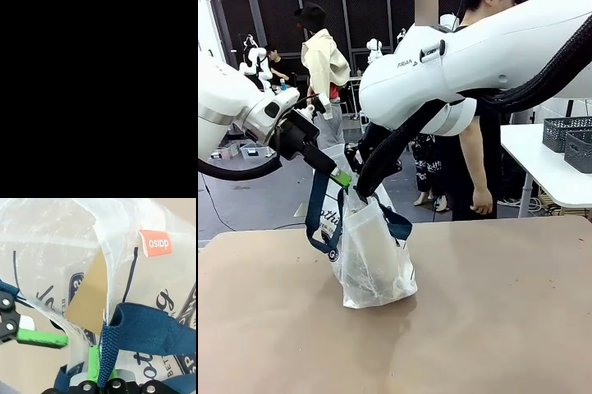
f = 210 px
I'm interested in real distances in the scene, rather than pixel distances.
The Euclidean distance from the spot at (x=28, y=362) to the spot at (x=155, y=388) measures 52.7 cm.
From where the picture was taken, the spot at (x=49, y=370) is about 51.8 cm away.
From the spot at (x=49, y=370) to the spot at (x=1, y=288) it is 43.1 cm.
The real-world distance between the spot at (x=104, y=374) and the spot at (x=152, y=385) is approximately 2.6 cm.
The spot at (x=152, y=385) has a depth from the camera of 9.9 cm.
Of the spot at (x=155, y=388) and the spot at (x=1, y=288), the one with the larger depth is the spot at (x=1, y=288).
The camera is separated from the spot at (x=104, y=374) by 10.4 cm.
